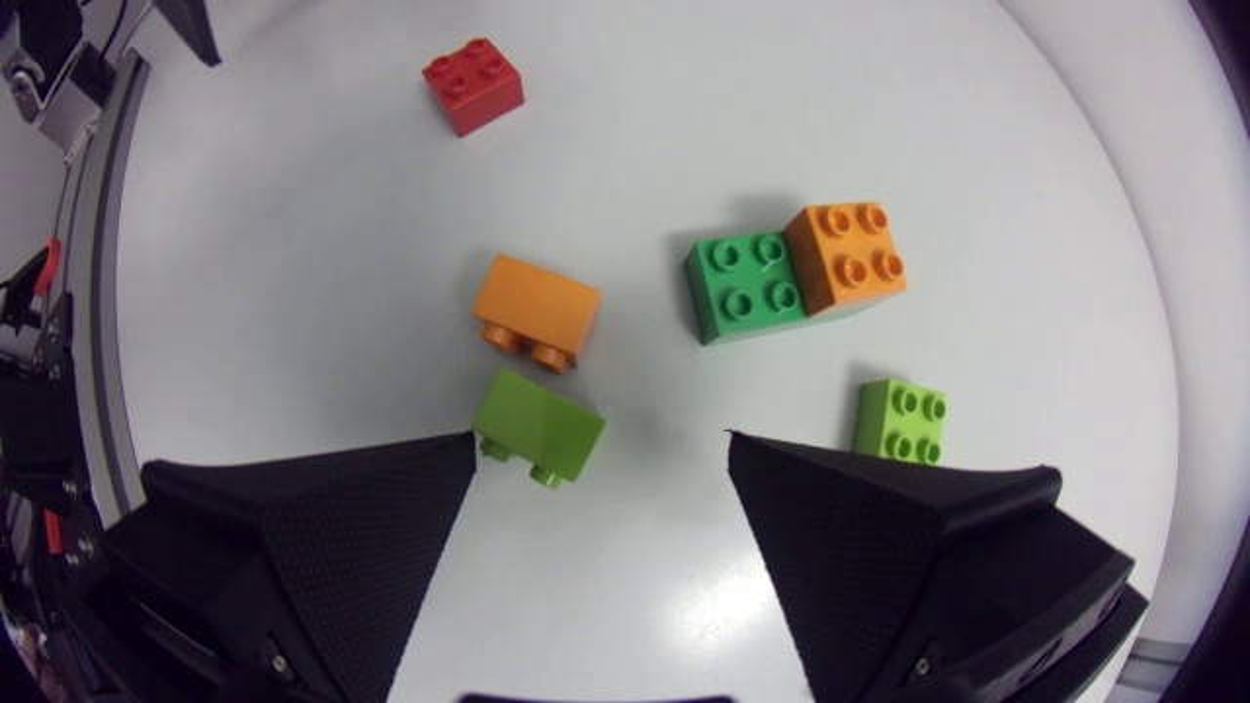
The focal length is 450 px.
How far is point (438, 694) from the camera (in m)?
0.12
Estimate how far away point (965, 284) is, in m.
0.16
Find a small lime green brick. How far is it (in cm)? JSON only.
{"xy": [901, 413], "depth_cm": 12.9}
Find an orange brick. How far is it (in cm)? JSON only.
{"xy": [536, 305], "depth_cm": 11.9}
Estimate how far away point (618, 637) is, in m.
0.13
